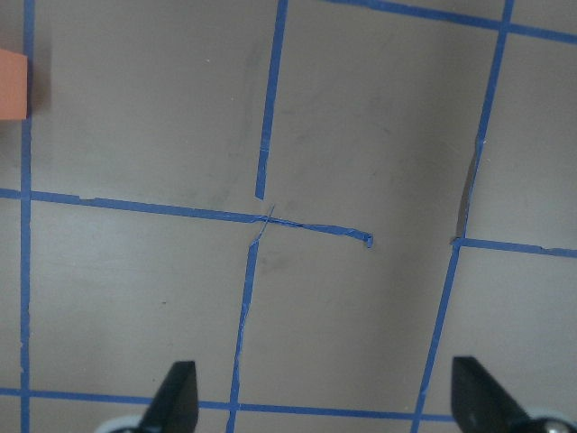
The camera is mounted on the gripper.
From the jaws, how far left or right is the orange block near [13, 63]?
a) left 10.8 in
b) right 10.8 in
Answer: a
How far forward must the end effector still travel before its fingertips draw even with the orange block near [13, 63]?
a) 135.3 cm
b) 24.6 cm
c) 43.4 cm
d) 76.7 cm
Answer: b
